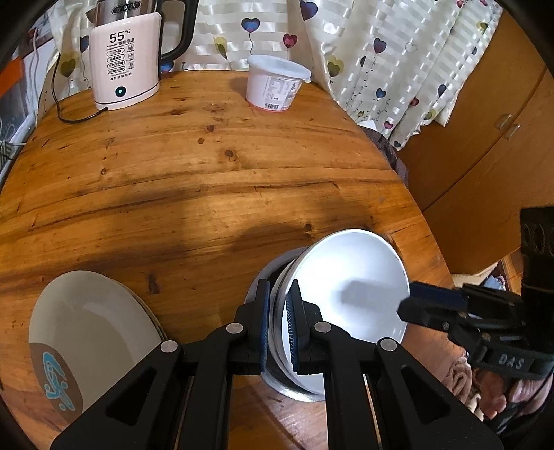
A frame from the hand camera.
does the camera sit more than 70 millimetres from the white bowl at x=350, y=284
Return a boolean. True
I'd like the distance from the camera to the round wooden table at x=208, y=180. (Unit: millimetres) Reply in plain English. The z-distance from the camera to the round wooden table at x=208, y=180 is 235 millimetres.
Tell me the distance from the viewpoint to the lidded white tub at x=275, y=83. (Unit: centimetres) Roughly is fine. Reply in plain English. Relative to the camera, the lidded white tub at x=275, y=83 sits at a depth of 29 centimetres.
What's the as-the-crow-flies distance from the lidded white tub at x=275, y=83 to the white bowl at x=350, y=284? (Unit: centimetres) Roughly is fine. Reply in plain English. The vector from the lidded white tub at x=275, y=83 to the white bowl at x=350, y=284 has a length of 32 centimetres.
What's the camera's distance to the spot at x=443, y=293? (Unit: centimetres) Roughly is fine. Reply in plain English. The spot at x=443, y=293 has a depth from the camera of 13 centimetres.
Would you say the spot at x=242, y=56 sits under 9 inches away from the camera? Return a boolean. False
